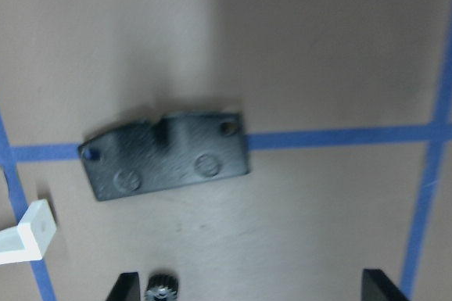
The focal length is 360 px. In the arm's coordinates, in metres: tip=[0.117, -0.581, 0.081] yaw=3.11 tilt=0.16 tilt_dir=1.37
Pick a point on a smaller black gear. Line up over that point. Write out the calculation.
Smaller black gear: at (161, 292)
Spot straight below the gripper: (242, 201)
Gap right in the picture: about -0.060 m
Gap up in the picture: about -0.071 m
Picture right, in the arm's axes = (cos(yaw), sin(yaw)) = (cos(3.11), sin(3.11)) = (-1.000, 0.032)
Picture up, in the arm's axes = (-sin(yaw), cos(yaw)) = (-0.032, -1.000)
Move = gap right * picture right + gap up * picture up = -0.060 * (-1.000, 0.032) + (-0.071) * (-0.032, -1.000) = (0.062, 0.069) m
Goal = tip + move = (0.117, -0.581) + (0.062, 0.069) = (0.179, -0.512) m
Length of the move = sqrt(0.062^2 + 0.069^2) = 0.093 m
Lined up to begin with (within 0.02 m)? 0.093 >= 0.02, so no
